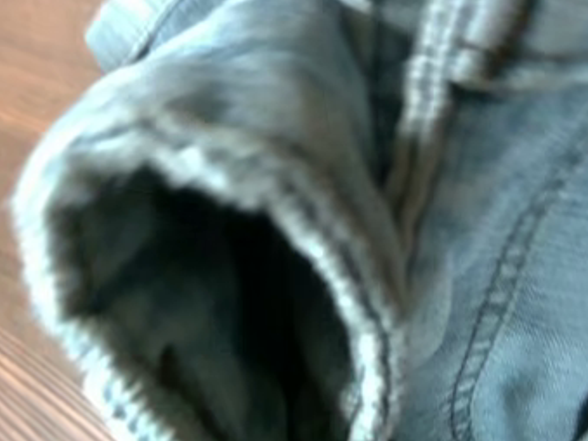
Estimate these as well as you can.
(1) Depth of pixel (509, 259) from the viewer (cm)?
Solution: 16.3 cm.
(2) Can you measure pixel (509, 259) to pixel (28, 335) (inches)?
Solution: 11.4 in.
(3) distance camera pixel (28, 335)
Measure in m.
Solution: 0.341 m.
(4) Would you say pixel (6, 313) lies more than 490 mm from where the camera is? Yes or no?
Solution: No.
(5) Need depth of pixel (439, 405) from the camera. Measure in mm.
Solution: 182 mm.
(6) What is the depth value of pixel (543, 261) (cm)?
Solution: 15.9 cm.
